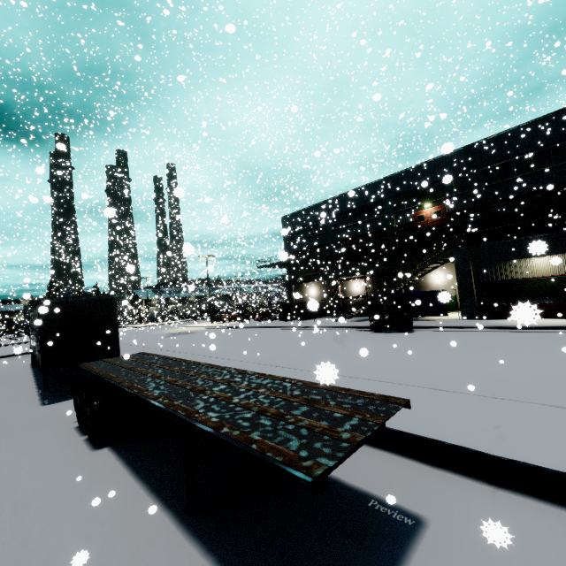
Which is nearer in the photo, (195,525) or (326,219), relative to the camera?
(195,525)

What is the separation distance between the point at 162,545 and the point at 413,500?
3552 millimetres

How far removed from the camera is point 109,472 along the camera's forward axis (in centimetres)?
567

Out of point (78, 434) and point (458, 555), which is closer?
point (458, 555)

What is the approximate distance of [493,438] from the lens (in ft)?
15.5

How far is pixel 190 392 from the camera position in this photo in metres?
5.16

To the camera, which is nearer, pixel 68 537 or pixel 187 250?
pixel 187 250

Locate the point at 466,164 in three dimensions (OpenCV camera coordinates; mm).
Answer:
(16819, -10821, 25938)

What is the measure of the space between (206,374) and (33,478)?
3.81 metres

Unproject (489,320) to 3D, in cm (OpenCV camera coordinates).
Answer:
(1309, 238, 1794)

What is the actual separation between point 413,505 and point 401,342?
38.5 ft

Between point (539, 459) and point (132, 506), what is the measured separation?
628cm

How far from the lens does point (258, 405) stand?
4.14m

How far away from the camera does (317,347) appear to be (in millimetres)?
16062

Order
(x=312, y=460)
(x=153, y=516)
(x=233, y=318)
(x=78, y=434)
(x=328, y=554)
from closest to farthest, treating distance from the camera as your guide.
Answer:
(x=312, y=460) < (x=328, y=554) < (x=153, y=516) < (x=78, y=434) < (x=233, y=318)

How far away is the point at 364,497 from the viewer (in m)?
4.29

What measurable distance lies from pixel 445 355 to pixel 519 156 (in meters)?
22.2

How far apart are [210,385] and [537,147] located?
100 ft

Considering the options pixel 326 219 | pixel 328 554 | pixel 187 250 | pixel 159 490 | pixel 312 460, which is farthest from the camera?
pixel 326 219

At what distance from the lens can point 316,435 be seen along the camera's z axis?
312 centimetres

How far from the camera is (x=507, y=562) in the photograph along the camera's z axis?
3.12 m

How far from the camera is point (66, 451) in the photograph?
6773mm

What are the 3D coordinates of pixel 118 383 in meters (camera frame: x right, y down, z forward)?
(-3.64, 2.23, 6.27)
